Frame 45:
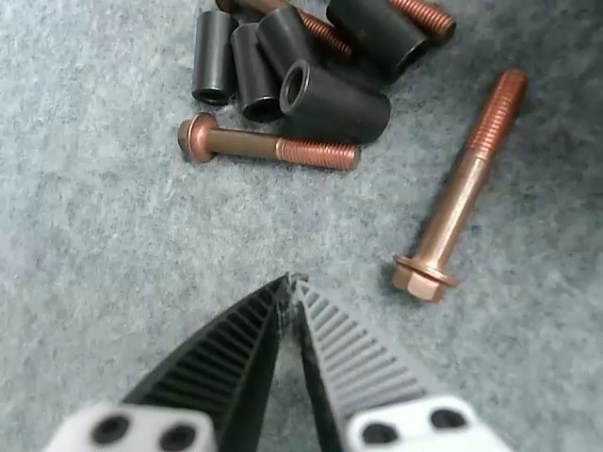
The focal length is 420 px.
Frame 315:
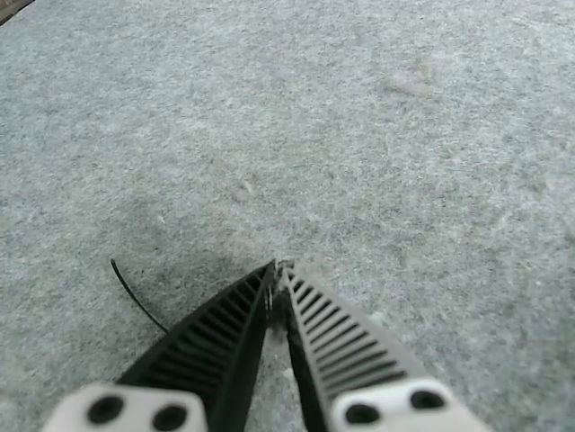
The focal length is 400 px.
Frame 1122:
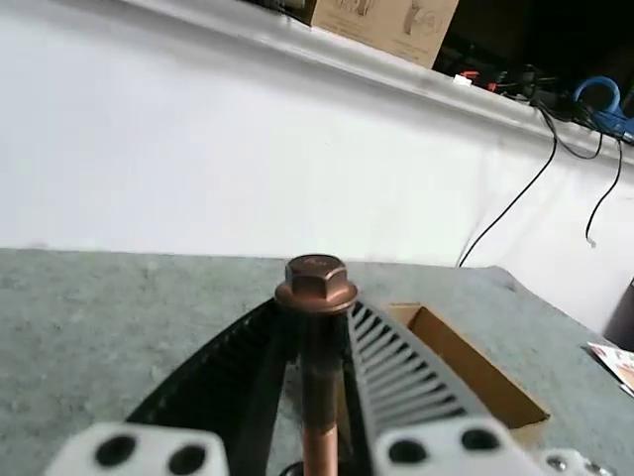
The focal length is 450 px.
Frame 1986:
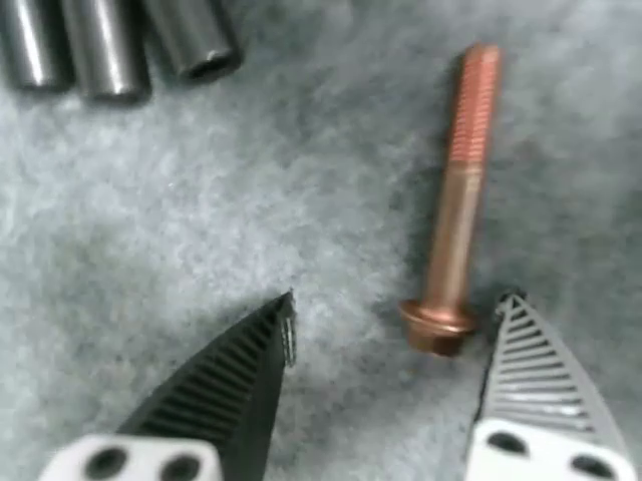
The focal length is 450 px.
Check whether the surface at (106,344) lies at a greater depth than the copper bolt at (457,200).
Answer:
yes
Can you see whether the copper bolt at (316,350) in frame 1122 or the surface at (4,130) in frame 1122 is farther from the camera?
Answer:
surface at (4,130) in frame 1122
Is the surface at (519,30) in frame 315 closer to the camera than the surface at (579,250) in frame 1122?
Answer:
yes
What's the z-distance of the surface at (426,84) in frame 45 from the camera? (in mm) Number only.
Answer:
145
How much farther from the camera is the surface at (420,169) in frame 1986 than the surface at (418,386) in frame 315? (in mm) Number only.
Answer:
47
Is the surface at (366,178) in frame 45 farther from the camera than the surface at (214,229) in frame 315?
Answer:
no
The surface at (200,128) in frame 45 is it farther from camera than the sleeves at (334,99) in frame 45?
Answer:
yes
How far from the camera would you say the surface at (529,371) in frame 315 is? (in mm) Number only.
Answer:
166
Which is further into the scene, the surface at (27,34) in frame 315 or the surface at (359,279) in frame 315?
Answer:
surface at (27,34) in frame 315
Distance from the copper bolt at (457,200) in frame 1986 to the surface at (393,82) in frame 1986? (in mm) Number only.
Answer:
36
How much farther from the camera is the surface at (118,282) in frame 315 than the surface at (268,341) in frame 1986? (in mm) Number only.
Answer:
103
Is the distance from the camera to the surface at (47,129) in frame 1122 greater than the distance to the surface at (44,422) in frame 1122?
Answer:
yes
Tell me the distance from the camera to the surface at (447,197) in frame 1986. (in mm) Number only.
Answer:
114
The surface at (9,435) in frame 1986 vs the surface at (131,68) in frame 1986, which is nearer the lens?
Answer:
surface at (131,68) in frame 1986
